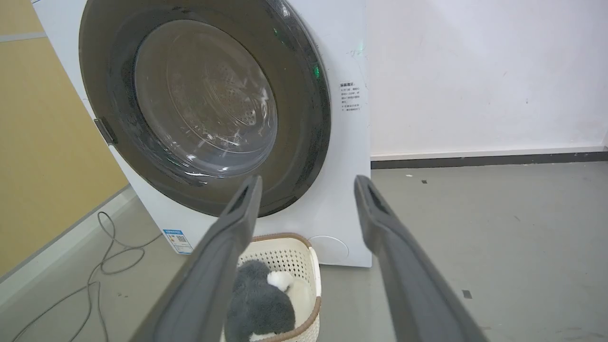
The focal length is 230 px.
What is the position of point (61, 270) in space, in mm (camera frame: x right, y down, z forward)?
(-907, 381, 818)

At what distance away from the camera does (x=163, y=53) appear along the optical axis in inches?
16.96

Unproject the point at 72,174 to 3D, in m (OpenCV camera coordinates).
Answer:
(-0.953, 0.022, 0.923)

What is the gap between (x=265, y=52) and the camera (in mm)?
351

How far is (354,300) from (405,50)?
785 millimetres

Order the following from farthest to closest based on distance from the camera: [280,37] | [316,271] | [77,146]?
[77,146] > [316,271] > [280,37]

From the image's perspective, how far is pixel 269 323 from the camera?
0.441 meters

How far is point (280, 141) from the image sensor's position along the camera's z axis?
0.428 meters

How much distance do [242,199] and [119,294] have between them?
88.8 centimetres

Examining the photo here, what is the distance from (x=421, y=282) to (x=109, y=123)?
616 millimetres

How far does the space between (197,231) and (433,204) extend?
2.526 feet

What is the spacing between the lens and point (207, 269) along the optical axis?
2.65 inches

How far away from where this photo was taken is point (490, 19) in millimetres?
686

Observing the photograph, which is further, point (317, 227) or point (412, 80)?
point (412, 80)

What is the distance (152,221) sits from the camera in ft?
3.236

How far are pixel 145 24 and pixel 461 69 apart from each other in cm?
89.7

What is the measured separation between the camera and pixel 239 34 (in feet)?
1.143

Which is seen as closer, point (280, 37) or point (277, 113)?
point (280, 37)

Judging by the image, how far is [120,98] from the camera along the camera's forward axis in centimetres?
46.0

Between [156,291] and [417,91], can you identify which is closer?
[156,291]

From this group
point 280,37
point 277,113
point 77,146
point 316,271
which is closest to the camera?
point 280,37

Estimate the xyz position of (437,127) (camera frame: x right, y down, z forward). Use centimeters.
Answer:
(51.4, -16.2, 88.6)

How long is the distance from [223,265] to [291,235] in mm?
523
